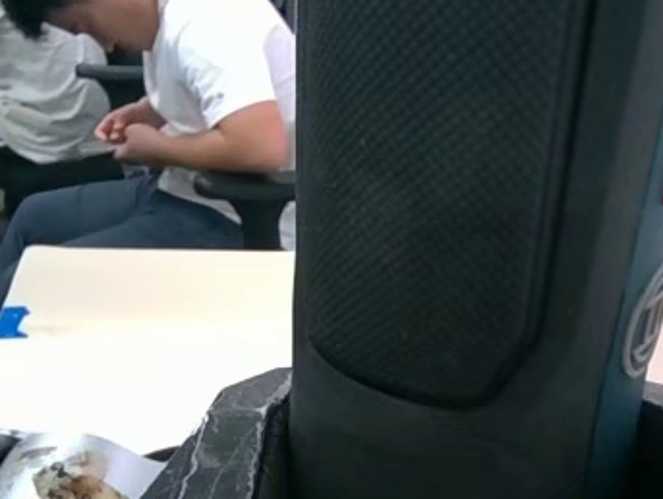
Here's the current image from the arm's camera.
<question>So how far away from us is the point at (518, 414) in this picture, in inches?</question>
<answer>About 2.4 in</answer>
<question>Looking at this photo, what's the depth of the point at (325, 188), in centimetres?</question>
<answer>About 6.4 cm</answer>
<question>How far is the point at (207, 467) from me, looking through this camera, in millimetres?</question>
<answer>About 69 mm</answer>
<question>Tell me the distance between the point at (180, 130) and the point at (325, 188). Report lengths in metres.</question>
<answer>About 1.298 m</answer>
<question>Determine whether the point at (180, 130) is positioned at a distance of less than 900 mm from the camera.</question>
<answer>No</answer>
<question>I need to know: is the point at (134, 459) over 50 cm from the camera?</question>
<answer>No</answer>
